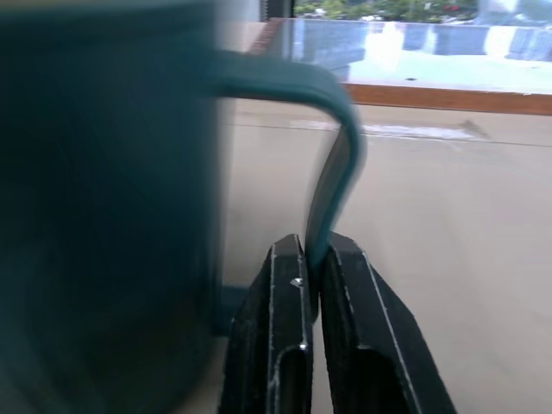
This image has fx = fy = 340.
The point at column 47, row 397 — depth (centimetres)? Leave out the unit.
7.4
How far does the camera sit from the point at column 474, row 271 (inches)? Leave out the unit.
5.5
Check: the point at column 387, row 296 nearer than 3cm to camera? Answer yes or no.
no
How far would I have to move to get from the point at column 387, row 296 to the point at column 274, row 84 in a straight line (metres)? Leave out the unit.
0.046
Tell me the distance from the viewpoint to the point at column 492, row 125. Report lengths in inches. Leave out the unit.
10.4
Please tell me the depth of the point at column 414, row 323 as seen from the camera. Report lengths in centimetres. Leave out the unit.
6.3
